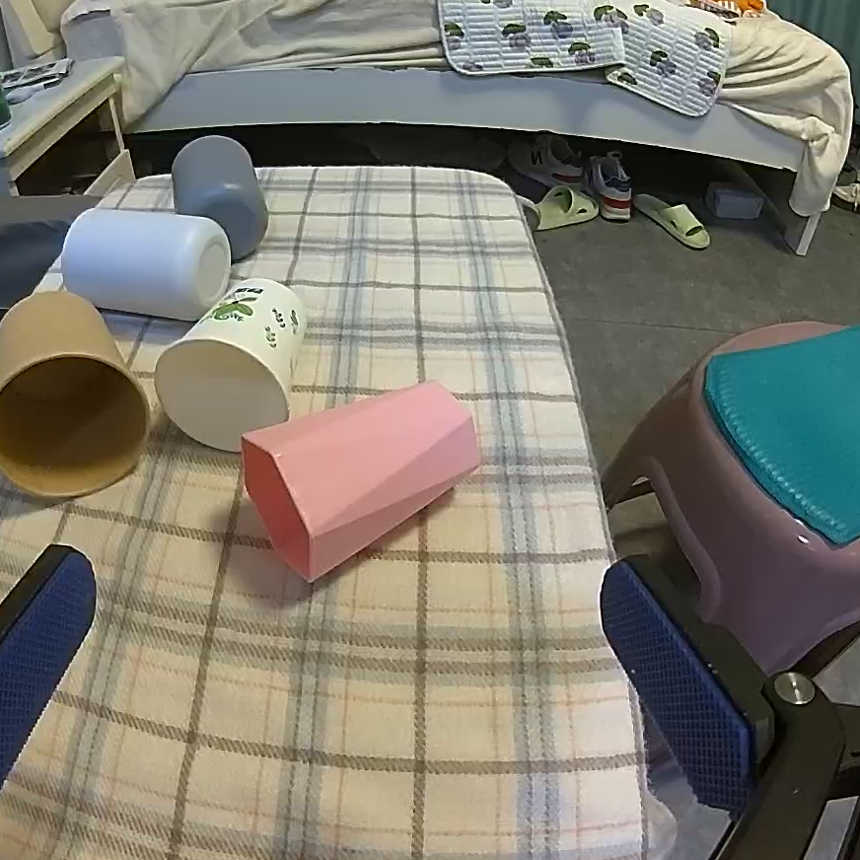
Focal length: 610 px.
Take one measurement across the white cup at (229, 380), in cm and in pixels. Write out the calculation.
Real span: about 9.5 cm
Opposite edges: (179, 427), (305, 310)
Apparent span = sqrt((305 - 179)^2 + (427 - 310)^2) = 172 px
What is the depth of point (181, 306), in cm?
37.6
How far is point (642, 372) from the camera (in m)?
1.063
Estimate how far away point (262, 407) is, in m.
0.296
